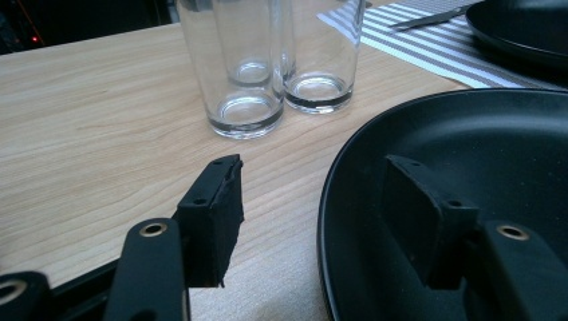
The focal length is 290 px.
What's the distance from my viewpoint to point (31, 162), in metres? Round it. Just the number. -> 0.20
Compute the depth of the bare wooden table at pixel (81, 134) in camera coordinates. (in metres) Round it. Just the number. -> 0.22
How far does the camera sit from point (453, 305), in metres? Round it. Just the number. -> 0.09
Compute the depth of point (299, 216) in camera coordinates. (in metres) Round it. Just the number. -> 0.15
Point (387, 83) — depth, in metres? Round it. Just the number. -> 0.26
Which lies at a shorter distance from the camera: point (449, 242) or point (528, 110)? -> point (449, 242)
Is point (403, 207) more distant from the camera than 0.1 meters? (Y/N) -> N.
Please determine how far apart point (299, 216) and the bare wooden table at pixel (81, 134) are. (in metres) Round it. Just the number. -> 0.18
